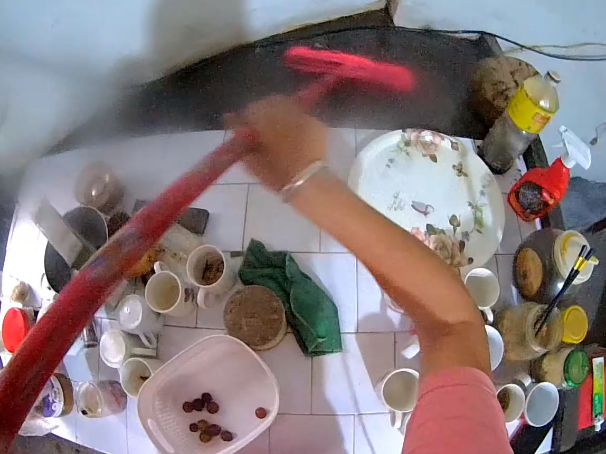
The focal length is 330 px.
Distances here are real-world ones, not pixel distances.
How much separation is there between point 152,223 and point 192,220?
1.494 ft

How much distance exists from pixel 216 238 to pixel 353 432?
0.445m

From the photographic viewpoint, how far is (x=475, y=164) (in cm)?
66.3

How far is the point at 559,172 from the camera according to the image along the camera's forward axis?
47.7cm

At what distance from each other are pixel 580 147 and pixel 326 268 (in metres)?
0.529

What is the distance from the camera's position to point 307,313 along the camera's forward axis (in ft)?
1.775

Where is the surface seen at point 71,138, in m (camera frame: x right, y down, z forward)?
(-0.598, -0.240, 0.657)

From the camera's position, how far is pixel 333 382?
0.518 metres

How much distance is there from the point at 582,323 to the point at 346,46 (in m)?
0.909

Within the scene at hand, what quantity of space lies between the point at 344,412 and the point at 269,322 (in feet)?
0.688

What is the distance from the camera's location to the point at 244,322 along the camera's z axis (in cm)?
49.5

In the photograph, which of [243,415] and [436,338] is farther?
[243,415]

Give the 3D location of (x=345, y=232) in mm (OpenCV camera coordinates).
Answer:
(41, 5, 311)

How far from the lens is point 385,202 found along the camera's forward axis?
64.3 cm

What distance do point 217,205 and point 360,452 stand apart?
0.552 meters

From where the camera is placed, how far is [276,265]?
0.585 meters

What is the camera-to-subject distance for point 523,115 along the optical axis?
49.2 centimetres

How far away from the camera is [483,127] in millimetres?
683

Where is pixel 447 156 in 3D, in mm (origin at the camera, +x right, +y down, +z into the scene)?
(326, -166, 679)
